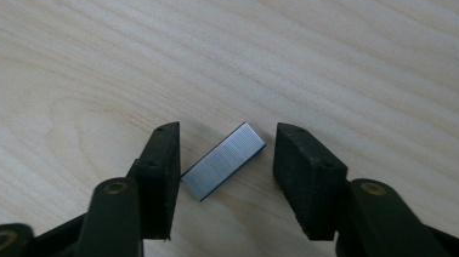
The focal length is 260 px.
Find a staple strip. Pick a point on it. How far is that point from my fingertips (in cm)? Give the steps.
Where the fingertips would meet: at (225, 147), depth: about 11.2 cm
Staple strip: at (222, 160), depth: about 10.2 cm
Ahead = object depth - fingertip depth = 10.2 - 11.2 = -1.0 cm
Right of the fingertips: about -0.2 cm
Down from the fingertips: about 0.4 cm
Straight-line distance = sqrt(ahead^2 + right^2 + down^2) = sqrt((-1.0)^2 + (-0.2)^2 + 0.4^2) = 1.1 cm
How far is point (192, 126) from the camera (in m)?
0.114
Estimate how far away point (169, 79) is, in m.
0.116
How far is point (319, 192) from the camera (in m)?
0.068
